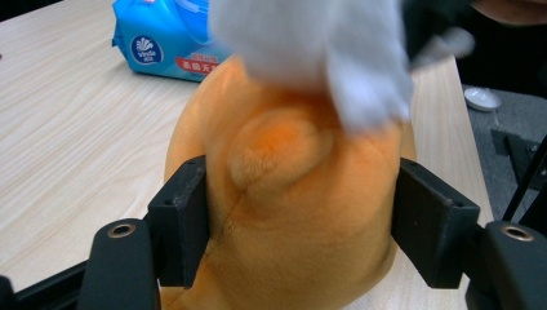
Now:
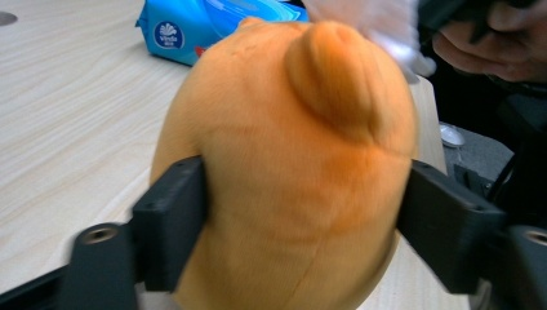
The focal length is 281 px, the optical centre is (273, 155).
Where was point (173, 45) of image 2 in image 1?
[153, 60]
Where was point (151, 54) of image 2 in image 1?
[135, 72]
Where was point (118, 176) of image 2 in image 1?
[97, 222]
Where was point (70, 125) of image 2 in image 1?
[49, 169]
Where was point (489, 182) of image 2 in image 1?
[535, 145]
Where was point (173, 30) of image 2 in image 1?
[149, 44]
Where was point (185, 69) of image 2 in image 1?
[170, 82]
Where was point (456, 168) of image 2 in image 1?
[493, 134]
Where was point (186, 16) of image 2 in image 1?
[159, 26]
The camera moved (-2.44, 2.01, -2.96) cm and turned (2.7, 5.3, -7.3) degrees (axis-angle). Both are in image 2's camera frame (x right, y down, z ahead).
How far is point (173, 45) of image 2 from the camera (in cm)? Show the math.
In image 1: (153, 60)
Lens distortion: small
Corrected for the turn = (153, 60) rotated by (-2.7, -5.3, 7.3) degrees = (136, 54)
Parallax in x = 136 − 173 = -37 px
Pixels from centre = 136 − 273 = -137 px
Depth = (focal length × move right − pixels from centre × move ahead) ÷ parallax = (281 × (-2.44) − (-137) × (-2.96)) ÷ (-37) = (-685.64 − 405.52) ÷ (-37) = -1091.16 ÷ (-37) = 29.5 cm
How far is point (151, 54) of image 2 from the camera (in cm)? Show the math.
In image 1: (135, 72)
Lens distortion: small
Corrected for the turn = (135, 72) rotated by (-2.7, -5.3, 7.3) degrees = (115, 63)
Parallax in x = 115 − 151 = -36 px
Pixels from centre = 115 − 273 = -158 px
Depth = (focal length × move right − pixels from centre × move ahead) ÷ parallax = (281 × (-2.44) − (-158) × (-2.96)) ÷ (-36) = (-685.64 − 467.68) ÷ (-36) = -1153.32 ÷ (-36) = 32.0 cm
